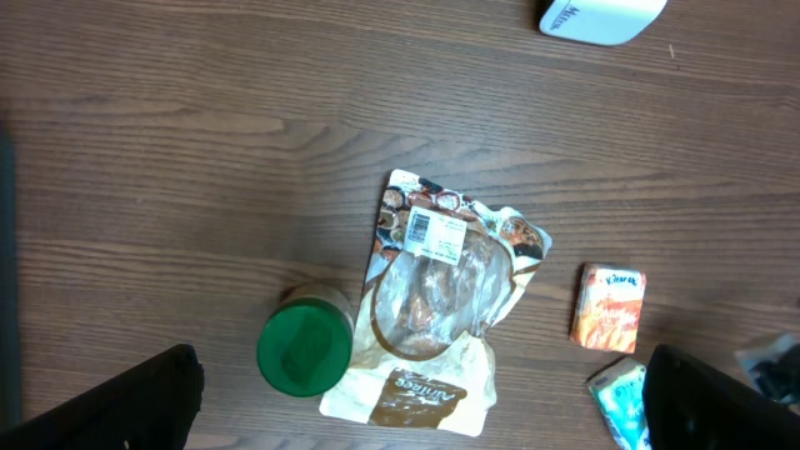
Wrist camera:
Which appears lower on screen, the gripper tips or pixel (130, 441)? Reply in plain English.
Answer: In the image, pixel (130, 441) appears lower than the gripper tips.
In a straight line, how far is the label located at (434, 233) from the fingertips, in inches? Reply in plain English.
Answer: Straight-line range from the fingertips to the label located at (434, 233): 9.8 in.
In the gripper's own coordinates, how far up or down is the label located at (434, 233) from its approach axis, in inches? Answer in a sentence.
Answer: The up/down move of the end effector in its own frame that lines it up with the label located at (434, 233) is 3.3 in down.
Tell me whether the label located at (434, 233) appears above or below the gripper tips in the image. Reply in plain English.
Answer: The label located at (434, 233) appears above the gripper tips in the image.
